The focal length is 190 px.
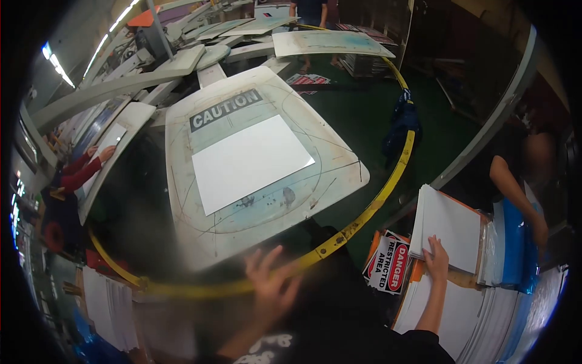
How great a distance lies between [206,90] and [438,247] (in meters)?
1.185

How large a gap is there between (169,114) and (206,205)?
0.634 m

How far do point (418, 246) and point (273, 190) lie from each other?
1.573 feet

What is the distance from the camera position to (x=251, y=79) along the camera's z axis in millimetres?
802

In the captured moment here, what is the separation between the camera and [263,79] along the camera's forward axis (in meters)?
0.786

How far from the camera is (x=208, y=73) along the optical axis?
0.921 meters

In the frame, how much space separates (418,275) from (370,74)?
2.326 m

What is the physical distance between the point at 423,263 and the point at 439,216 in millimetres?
181

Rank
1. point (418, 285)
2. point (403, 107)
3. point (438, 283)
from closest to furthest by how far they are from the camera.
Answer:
point (438, 283) < point (418, 285) < point (403, 107)

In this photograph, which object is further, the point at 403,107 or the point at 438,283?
the point at 403,107

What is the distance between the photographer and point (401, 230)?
1.512 metres

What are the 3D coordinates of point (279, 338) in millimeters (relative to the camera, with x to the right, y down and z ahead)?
(-25, 256, 232)

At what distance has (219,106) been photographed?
713mm

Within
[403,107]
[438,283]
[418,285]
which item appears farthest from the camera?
[403,107]

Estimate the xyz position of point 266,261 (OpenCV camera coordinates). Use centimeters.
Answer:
(-4.7, 12.8, 29.4)

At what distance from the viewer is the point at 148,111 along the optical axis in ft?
2.644

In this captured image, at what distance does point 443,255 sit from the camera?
0.372 meters

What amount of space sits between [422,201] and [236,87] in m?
0.932

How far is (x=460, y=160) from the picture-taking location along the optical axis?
384mm

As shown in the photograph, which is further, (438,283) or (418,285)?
(418,285)

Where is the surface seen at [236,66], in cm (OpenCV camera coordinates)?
(-59.3, -121.3, 154.4)

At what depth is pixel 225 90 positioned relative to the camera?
2.547 ft
